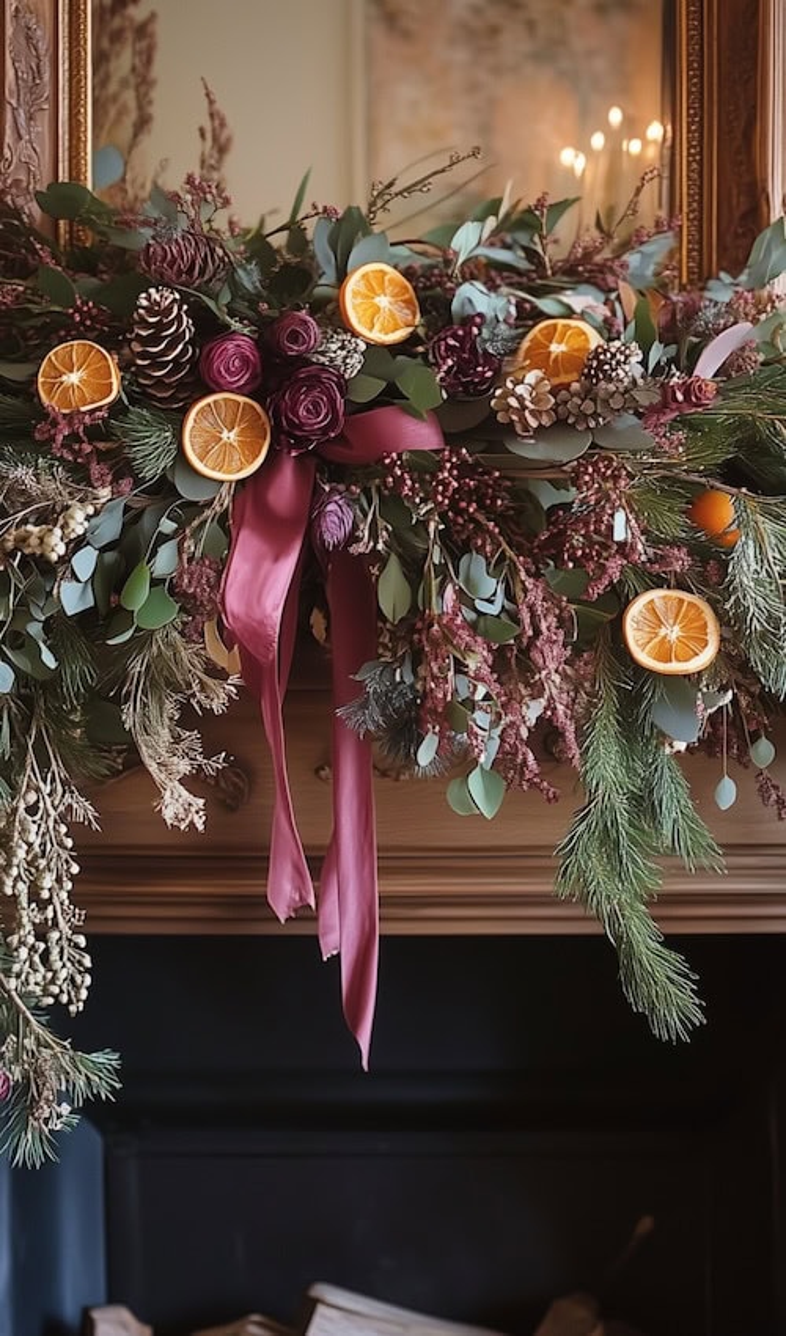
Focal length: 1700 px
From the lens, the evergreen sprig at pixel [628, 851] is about 48.1 in away.
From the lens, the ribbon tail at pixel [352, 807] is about 48.9 in away.
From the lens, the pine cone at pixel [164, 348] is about 47.0 in away.
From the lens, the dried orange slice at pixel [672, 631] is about 47.2 in away.
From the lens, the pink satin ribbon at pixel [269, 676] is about 47.4 in away.
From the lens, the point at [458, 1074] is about 63.9 in away.
